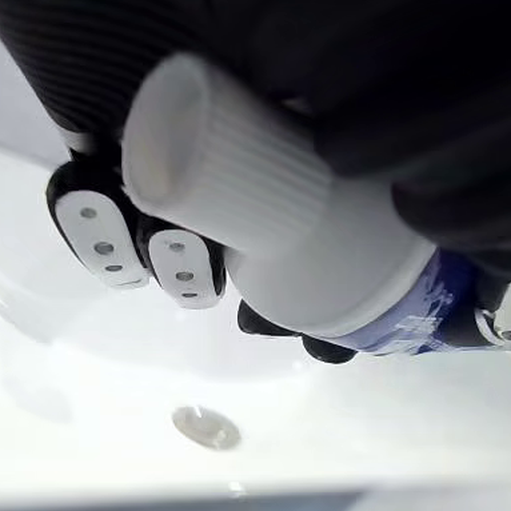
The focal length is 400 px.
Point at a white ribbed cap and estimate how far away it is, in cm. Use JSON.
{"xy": [215, 166], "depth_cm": 5.9}
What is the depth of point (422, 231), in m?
0.06
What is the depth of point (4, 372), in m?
0.17
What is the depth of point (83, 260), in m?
0.10
